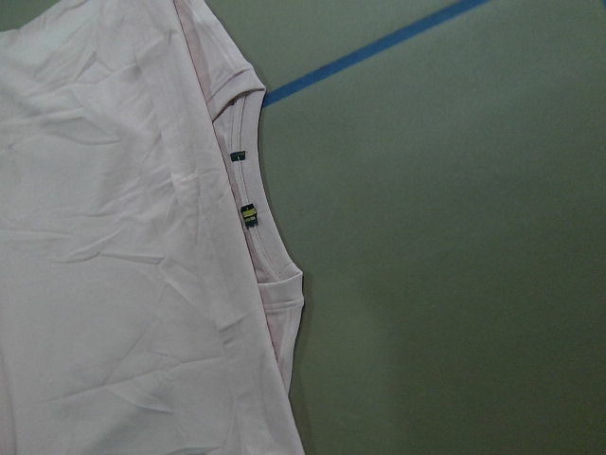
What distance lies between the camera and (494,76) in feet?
0.971

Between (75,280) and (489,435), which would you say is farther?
(75,280)

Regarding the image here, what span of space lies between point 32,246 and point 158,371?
184 millimetres

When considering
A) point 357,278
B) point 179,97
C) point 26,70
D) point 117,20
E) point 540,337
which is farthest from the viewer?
point 26,70

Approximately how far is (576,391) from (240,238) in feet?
0.811

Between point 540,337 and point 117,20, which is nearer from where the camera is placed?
point 540,337

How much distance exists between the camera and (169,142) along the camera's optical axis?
0.380 m

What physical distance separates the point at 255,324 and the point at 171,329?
0.078m

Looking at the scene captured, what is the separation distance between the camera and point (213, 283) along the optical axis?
350 millimetres

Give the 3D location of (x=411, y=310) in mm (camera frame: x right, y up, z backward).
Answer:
(74, -58, -303)

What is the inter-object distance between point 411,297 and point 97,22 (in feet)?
1.263

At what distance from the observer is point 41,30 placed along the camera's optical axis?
17.49 inches

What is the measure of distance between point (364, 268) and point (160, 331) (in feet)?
0.592

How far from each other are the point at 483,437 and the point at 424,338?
7.0 centimetres

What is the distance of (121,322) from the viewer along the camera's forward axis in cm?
38.1

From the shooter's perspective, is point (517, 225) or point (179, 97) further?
point (179, 97)

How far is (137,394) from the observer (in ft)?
1.212

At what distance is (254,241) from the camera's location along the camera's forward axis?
1.128ft

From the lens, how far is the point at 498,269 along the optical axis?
11.28 inches

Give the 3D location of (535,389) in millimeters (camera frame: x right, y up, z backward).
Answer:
(145, -102, -274)

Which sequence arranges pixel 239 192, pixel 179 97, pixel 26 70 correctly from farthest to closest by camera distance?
pixel 26 70 > pixel 179 97 > pixel 239 192

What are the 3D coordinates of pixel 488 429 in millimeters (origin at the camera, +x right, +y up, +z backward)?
(118, -131, -281)

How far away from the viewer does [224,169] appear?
359 millimetres
